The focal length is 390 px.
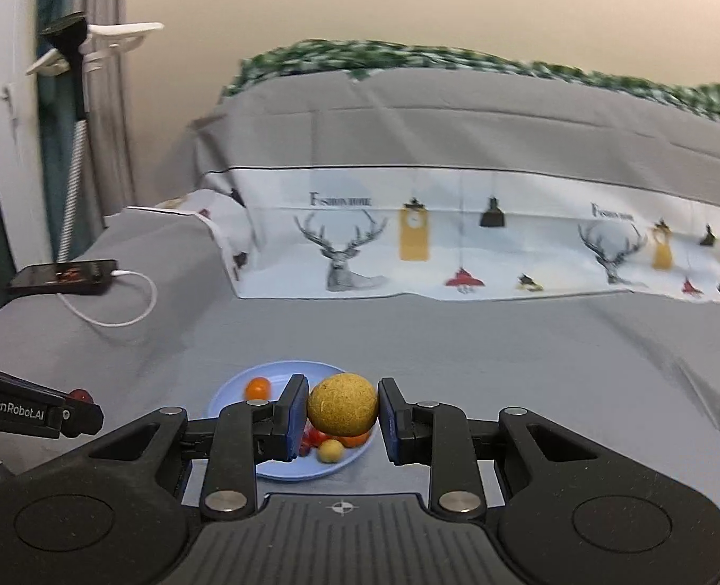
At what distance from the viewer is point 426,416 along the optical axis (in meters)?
0.10

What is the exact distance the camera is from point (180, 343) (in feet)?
1.79

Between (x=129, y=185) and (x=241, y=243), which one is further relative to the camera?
(x=129, y=185)

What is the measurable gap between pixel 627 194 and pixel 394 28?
69.1cm

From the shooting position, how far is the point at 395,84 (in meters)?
0.77

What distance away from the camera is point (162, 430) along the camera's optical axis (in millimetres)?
78

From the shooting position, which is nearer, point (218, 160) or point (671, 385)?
point (671, 385)

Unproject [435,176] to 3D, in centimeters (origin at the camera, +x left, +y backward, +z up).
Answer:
(-15.9, -79.5, 24.1)

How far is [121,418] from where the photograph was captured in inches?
14.95

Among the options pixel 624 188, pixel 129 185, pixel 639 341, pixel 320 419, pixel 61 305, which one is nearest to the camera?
pixel 320 419

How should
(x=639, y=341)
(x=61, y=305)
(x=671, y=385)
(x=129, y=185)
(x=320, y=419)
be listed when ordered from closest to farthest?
(x=320, y=419) < (x=61, y=305) < (x=671, y=385) < (x=639, y=341) < (x=129, y=185)

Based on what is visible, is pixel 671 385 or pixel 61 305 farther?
pixel 671 385

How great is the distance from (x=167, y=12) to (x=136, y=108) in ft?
1.05

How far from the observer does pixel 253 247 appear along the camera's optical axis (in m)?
0.81

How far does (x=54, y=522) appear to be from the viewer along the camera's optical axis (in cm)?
4.0

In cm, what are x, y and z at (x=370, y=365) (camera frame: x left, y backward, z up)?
(-1.6, -57.2, -10.6)

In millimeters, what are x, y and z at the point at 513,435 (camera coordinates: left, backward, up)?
(-35, -81, -32)

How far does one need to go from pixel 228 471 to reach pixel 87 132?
1.03 meters

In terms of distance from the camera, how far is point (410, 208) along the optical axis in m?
0.82

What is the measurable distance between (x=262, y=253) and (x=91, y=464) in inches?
30.72

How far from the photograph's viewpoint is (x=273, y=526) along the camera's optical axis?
51mm

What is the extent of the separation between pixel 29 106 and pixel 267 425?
4.011ft

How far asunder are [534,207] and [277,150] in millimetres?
566
